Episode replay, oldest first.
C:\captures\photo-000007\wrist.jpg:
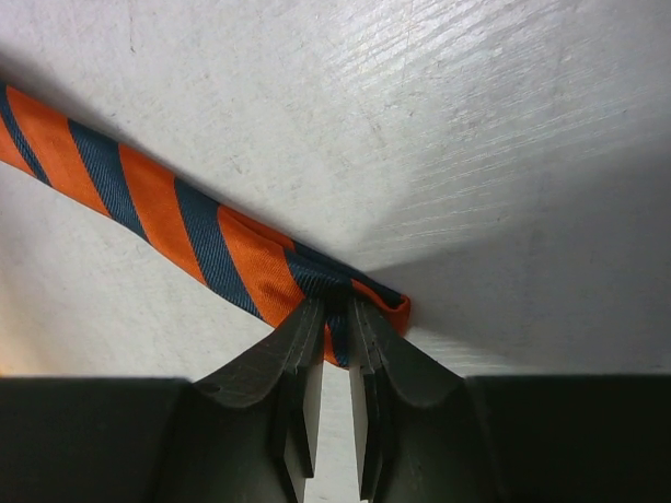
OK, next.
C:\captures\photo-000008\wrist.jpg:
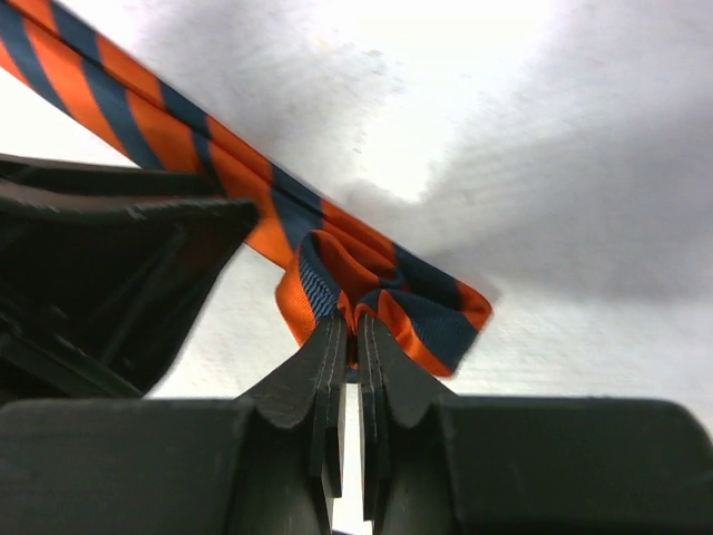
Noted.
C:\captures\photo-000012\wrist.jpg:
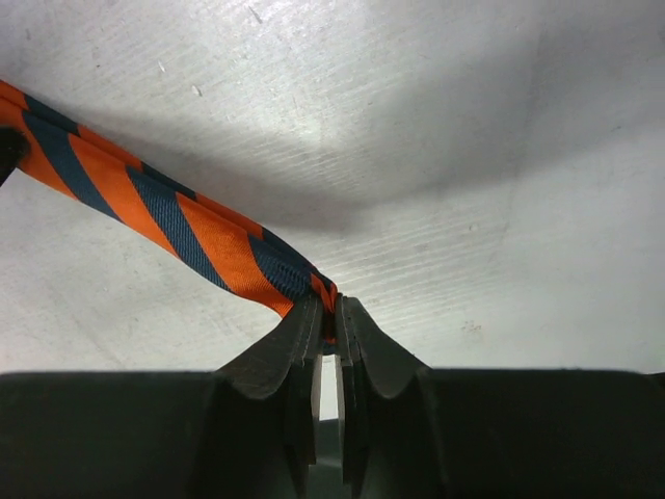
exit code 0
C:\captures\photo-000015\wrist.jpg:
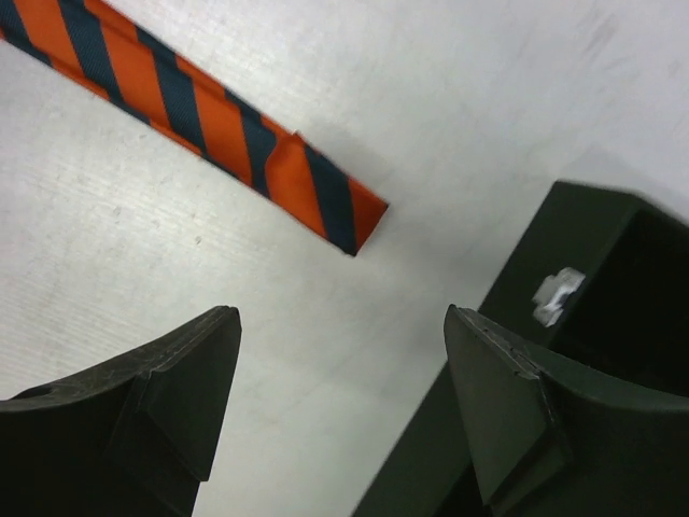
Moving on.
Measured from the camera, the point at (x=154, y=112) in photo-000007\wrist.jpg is 16.6 cm away.
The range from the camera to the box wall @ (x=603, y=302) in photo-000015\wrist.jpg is 26.7 cm.
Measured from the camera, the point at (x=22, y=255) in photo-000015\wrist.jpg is 27.3 cm away.
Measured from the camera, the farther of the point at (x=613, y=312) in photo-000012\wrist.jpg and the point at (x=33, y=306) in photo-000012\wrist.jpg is the point at (x=33, y=306) in photo-000012\wrist.jpg.
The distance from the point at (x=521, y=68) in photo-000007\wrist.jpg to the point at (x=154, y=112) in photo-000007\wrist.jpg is 13.3 cm.
